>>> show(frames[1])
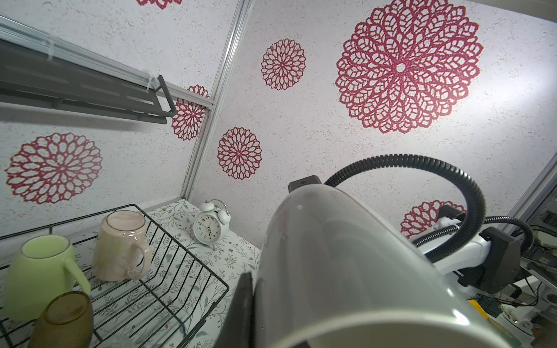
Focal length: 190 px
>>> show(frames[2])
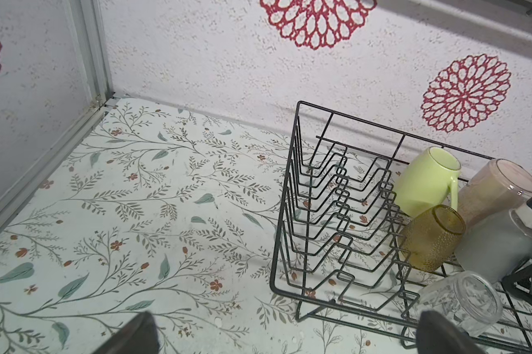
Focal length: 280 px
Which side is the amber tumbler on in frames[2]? right
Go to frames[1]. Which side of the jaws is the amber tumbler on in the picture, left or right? left
